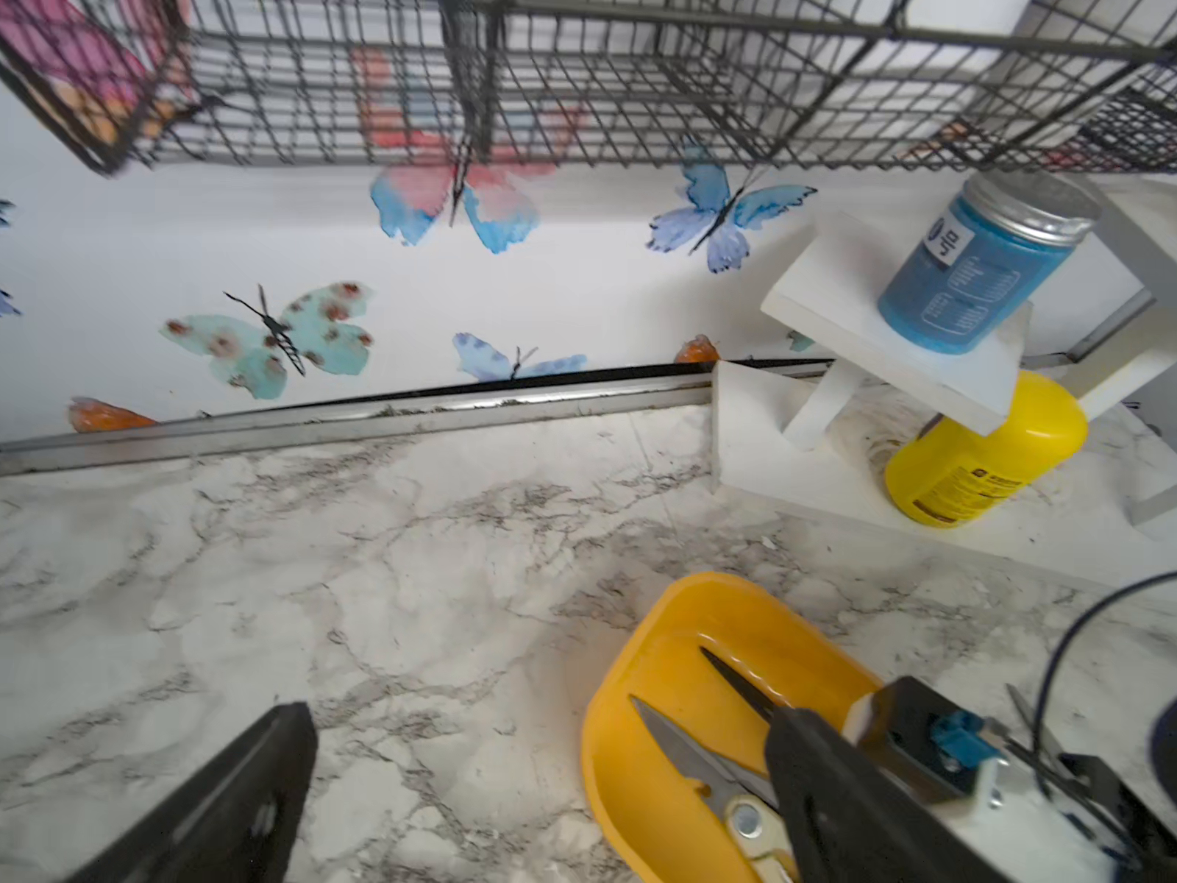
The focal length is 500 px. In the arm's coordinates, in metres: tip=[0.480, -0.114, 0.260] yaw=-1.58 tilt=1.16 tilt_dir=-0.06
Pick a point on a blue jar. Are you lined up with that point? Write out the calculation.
Blue jar: pixel (1010, 228)
Spot straight below the gripper: (489, 834)
Gap right in the picture ≈ 0.251 m
Gap up in the picture ≈ 0.229 m
Picture right, in the arm's axes = (cos(yaw), sin(yaw)) = (cos(-1.58), sin(-1.58)) = (-0.009, -1.000)
Picture up, in the arm's axes = (-sin(yaw), cos(yaw)) = (1.000, -0.009)
Move = gap right × picture right + gap up × picture up = 0.251 × (-0.009, -1.000) + 0.229 × (1.000, -0.009) = (0.227, -0.253) m
Goal = tip + move = (0.480, -0.114) + (0.227, -0.253) = (0.707, -0.367) m
Distance to move = √(0.227² + (-0.253)²) = 0.340 m
Lined up (within 0.02 m)? 0.340 ≥ 0.02, so no
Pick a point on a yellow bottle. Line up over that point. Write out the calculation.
Yellow bottle: pixel (955, 470)
Spot straight below the gripper: (489, 834)
Gap right in the picture ≈ 0.335 m
Gap up in the picture ≈ 0.205 m
Picture right, in the arm's axes = (cos(yaw), sin(yaw)) = (cos(-1.58), sin(-1.58)) = (-0.009, -1.000)
Picture up, in the arm's axes = (-sin(yaw), cos(yaw)) = (1.000, -0.009)
Move = gap right × picture right + gap up × picture up = 0.335 × (-0.009, -1.000) + 0.205 × (1.000, -0.009) = (0.202, -0.337) m
Goal = tip + move = (0.480, -0.114) + (0.202, -0.337) = (0.682, -0.451) m
Distance to move = √(0.202² + (-0.337)²) = 0.393 m
Lined up to begin with (within 0.02 m)? 0.393 ≥ 0.02, so no
